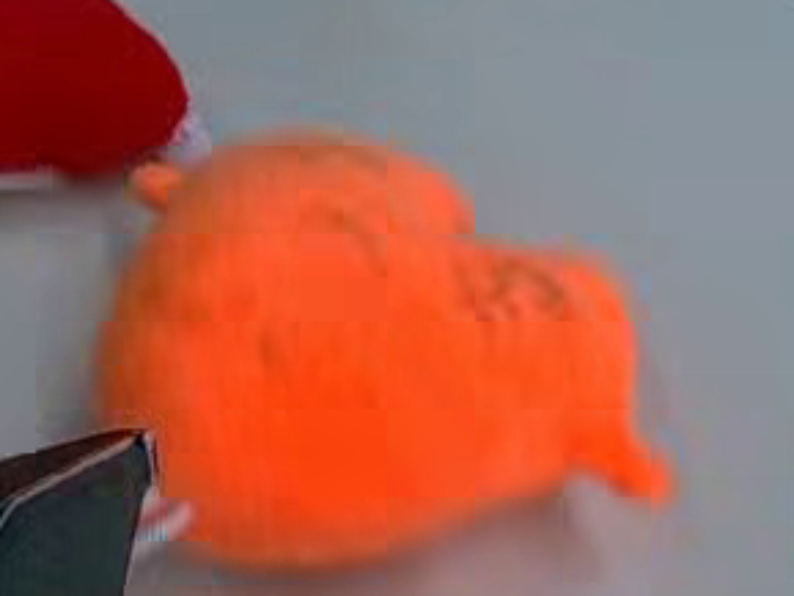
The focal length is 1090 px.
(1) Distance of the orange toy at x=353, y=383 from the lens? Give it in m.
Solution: 0.158
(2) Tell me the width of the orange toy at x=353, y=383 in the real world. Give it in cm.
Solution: 9.0
